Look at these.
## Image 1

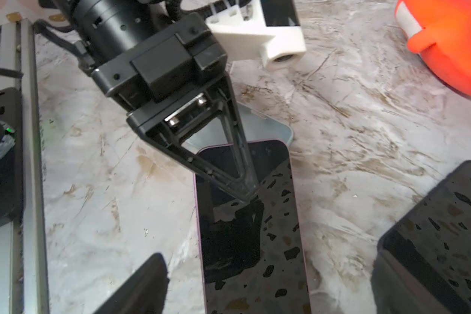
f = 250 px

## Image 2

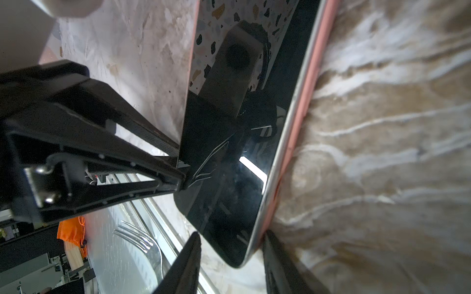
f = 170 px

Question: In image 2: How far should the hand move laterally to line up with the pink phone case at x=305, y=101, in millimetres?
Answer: Right 32 millimetres

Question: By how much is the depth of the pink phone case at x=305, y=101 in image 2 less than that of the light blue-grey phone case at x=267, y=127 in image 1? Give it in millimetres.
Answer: 237 millimetres

